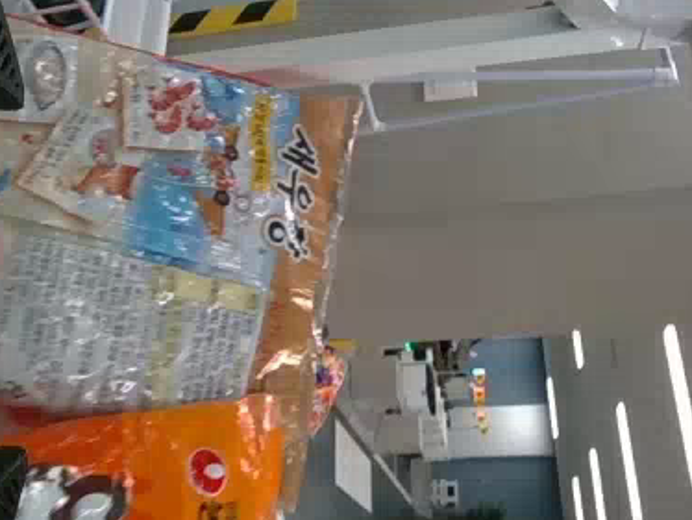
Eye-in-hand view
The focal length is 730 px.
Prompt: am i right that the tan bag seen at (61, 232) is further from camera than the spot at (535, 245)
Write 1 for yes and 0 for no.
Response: 0

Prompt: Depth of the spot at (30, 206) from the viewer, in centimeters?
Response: I'd say 23.7 centimeters.

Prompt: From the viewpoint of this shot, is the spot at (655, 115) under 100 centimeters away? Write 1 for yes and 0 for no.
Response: 0

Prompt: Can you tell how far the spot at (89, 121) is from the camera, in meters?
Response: Maybe 0.251 meters.

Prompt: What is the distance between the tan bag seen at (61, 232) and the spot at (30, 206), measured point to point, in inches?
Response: That's roughly 0.5 inches.

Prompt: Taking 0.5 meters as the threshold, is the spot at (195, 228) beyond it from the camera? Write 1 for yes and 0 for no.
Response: 0

